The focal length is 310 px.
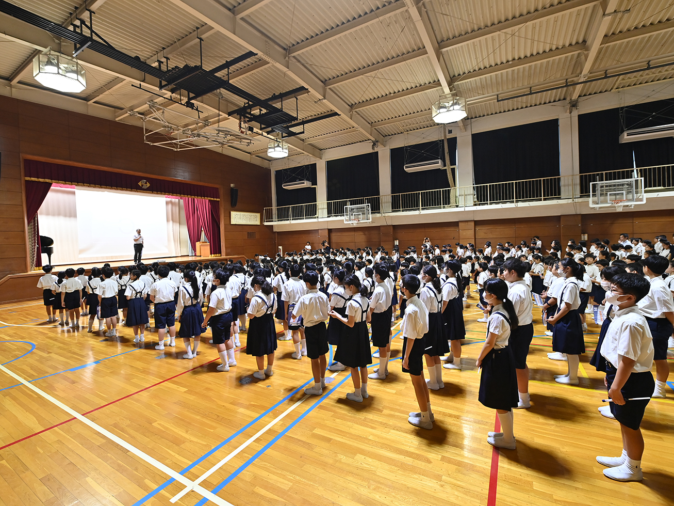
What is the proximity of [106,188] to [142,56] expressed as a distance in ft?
20.1

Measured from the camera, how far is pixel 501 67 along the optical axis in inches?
402

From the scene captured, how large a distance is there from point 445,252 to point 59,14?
41.9ft

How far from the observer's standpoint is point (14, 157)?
1063 centimetres

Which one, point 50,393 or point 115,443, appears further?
point 50,393

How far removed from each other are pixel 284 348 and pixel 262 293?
2088 mm

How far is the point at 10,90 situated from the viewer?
10429 millimetres

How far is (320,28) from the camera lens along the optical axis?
8450 mm

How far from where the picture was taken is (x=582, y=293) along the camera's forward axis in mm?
5031

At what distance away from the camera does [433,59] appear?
9.06 m

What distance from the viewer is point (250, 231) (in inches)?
758

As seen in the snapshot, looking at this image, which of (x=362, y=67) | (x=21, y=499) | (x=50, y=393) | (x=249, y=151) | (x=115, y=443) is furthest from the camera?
(x=249, y=151)

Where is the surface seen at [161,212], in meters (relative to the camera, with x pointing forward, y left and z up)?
(17.44, 9.86, 2.25)

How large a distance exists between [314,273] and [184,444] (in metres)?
2.18

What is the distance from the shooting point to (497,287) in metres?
2.56

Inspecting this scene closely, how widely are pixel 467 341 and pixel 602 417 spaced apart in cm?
270

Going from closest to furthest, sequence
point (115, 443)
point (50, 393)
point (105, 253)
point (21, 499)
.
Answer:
point (21, 499) < point (115, 443) < point (50, 393) < point (105, 253)

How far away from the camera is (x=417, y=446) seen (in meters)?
2.93

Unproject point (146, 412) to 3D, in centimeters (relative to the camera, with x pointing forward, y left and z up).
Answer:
(375, 229, -192)

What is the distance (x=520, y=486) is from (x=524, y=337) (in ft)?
4.67

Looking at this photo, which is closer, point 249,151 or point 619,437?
point 619,437

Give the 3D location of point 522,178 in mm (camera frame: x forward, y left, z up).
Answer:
(14183, -8578, 3451)

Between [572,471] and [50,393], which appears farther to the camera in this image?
[50,393]
